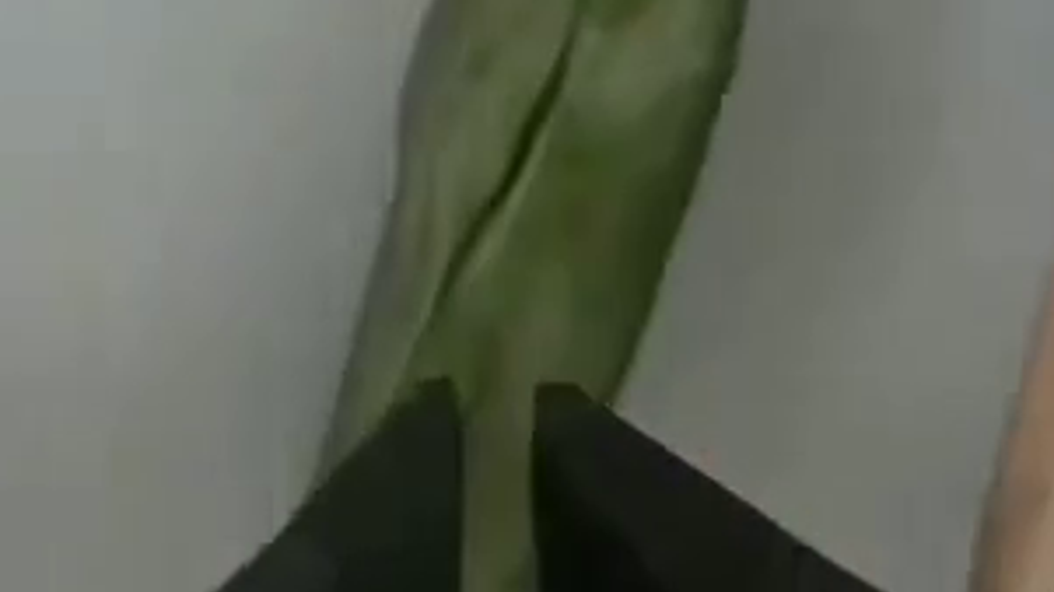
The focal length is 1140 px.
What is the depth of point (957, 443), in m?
0.178
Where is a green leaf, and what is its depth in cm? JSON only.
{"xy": [569, 117], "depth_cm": 12.9}
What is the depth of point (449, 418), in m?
0.096
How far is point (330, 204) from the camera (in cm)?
16.1
